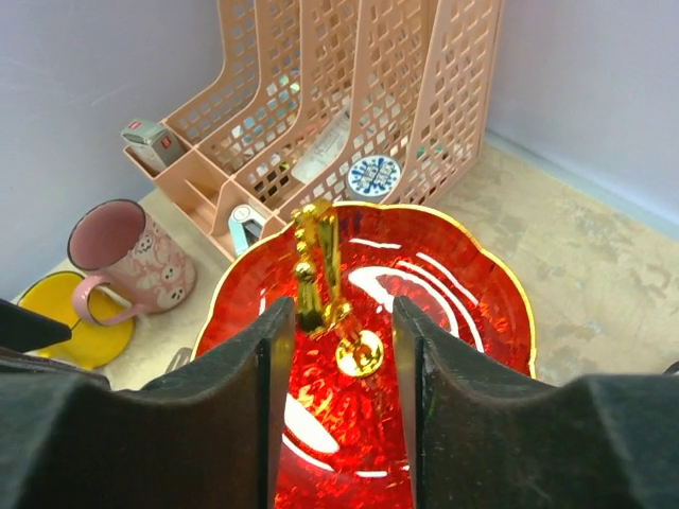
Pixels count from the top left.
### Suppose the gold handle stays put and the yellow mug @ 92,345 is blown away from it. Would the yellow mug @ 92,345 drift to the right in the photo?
no

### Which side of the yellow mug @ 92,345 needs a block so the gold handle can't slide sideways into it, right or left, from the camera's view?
right

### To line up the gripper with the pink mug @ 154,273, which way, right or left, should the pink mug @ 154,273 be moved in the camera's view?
right

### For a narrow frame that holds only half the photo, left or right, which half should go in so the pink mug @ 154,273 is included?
left

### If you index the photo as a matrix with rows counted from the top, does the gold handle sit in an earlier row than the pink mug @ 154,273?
no

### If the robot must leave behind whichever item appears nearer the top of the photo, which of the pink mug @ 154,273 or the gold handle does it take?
the gold handle

